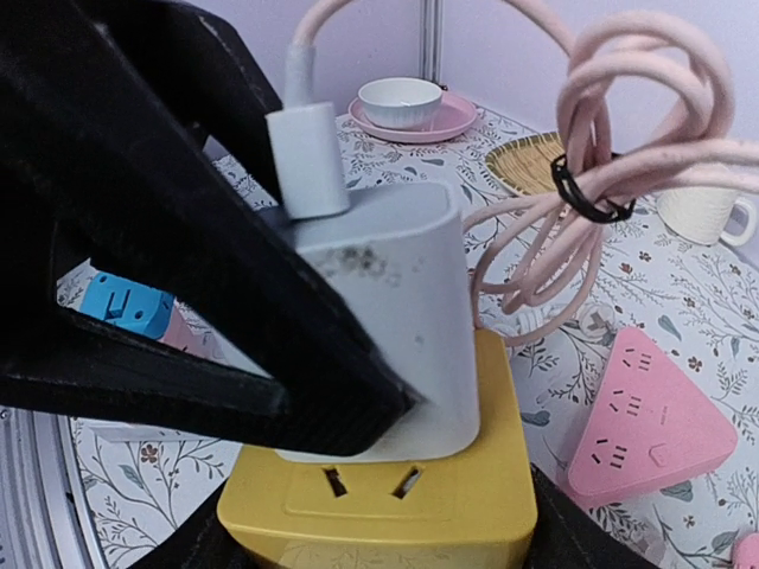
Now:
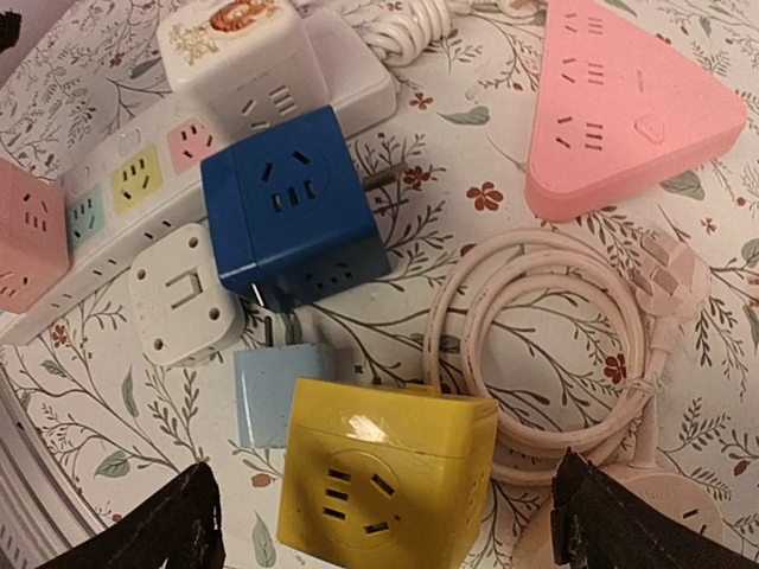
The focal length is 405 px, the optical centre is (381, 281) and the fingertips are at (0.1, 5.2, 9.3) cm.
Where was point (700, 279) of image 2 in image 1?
[665, 565]
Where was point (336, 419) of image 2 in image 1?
out of view
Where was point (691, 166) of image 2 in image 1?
[687, 478]
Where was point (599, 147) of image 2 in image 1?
[619, 466]
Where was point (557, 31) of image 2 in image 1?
[616, 363]
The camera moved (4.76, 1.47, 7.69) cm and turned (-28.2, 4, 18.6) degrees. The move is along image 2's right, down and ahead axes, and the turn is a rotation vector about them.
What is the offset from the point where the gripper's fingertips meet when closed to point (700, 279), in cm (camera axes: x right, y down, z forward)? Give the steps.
Match in image 1: (665, 565)
Lens distortion: too large to triangulate
Depth by eye ≈ 13.4 cm
Right of the camera ≈ 13.5 cm
Down from the camera ≈ -0.1 cm
Offset = (right, down, depth) - fingertips = (13.5, -0.1, 13.4) - (0.1, 5.2, 9.3) = (13.4, -5.3, 4.1) cm
If I closed now, would that point be between the fingertips? no
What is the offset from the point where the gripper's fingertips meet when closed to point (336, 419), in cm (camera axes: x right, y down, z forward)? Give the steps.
Match in image 1: out of view, so can't triangulate
Depth by eye ≈ 11.4 cm
Right of the camera = (x - centre x) * depth / focal length = (336 - 381) * 11.4 / 405 = -1.3 cm
Down from the camera = (y - centre y) * depth / focal length = (419 - 281) * 11.4 / 405 = 3.9 cm
Offset = (right, down, depth) - fingertips = (-1.3, 3.9, 11.4) - (0.1, 5.2, 9.3) = (-1.4, -1.3, 2.1) cm
If I closed now, would that point be between the fingertips? no
